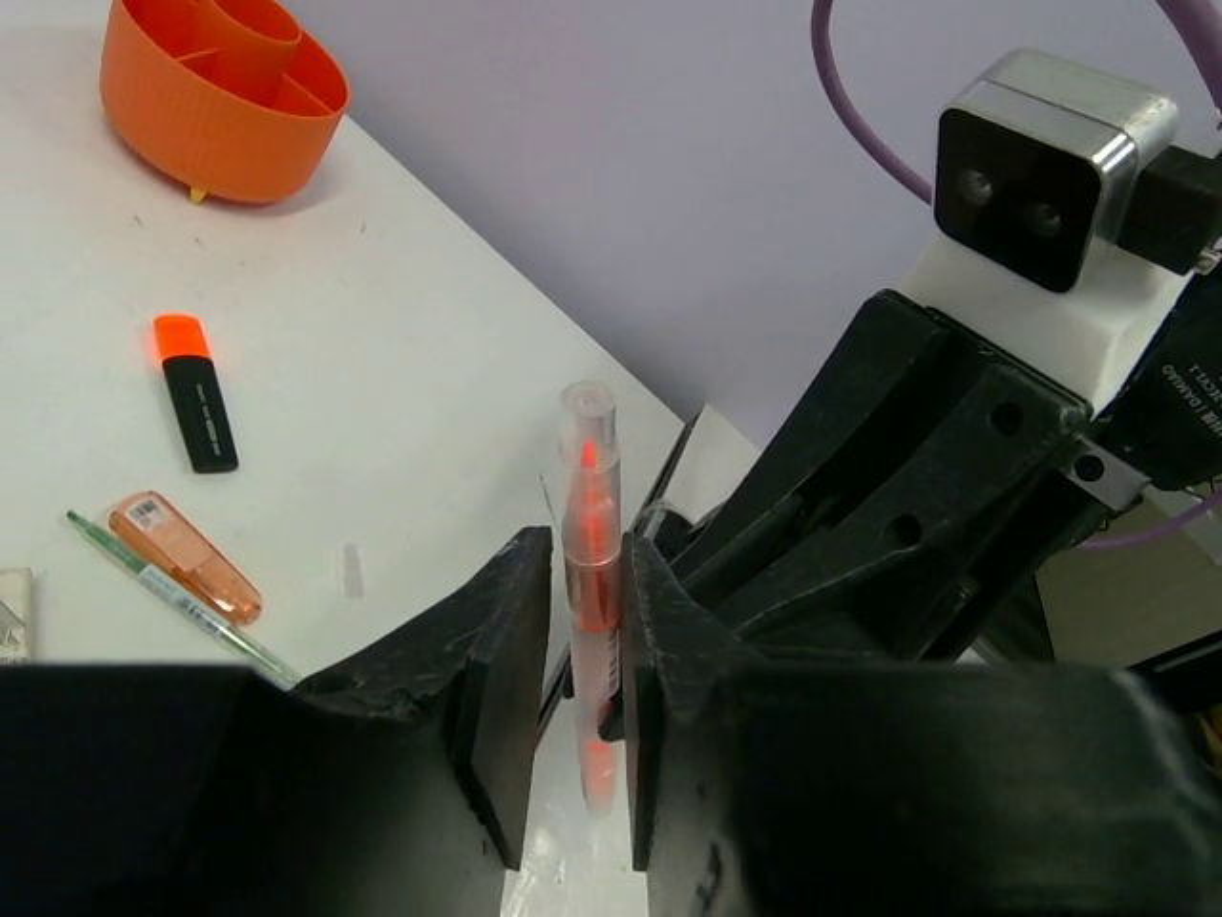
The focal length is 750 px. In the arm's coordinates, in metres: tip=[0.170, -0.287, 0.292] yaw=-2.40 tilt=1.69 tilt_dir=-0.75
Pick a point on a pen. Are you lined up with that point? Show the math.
Pen: at (155, 581)
Going straight down, the gripper lands at: (198, 911)
Offset right in the image ≈ -0.073 m
Offset up in the image ≈ 0.126 m
Image right, in the arm's axes = (cos(yaw), sin(yaw)) = (cos(-2.40), sin(-2.40)) = (-0.737, -0.675)
Image up, in the arm's axes = (-sin(yaw), cos(yaw)) = (0.675, -0.737)
Move = offset right · image right + offset up · image up = -0.073 · (-0.737, -0.675) + 0.126 · (0.675, -0.737) = (0.139, -0.044) m
New position = tip + move = (0.170, -0.287) + (0.139, -0.044) = (0.309, -0.331) m
Length of the move = √(0.139² + (-0.044)²) = 0.146 m
Lined up (within 0.02 m)? 0.146 ≥ 0.02, so no
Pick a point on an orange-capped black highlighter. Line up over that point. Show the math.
Orange-capped black highlighter: at (188, 367)
Going straight down, the gripper lands at: (198, 911)
Offset right in the image ≈ -0.114 m
Offset up in the image ≈ 0.253 m
Image right, in the arm's axes = (cos(yaw), sin(yaw)) = (cos(-2.40), sin(-2.40)) = (-0.737, -0.675)
Image up, in the arm's axes = (-sin(yaw), cos(yaw)) = (0.675, -0.737)
Move = offset right · image right + offset up · image up = -0.114 · (-0.737, -0.675) + 0.253 · (0.675, -0.737) = (0.255, -0.110) m
New position = tip + move = (0.170, -0.287) + (0.255, -0.110) = (0.425, -0.397) m
Length of the move = √(0.255² + (-0.110)²) = 0.278 m
Lined up before moving (within 0.02 m)? 0.278 ≥ 0.02, so no
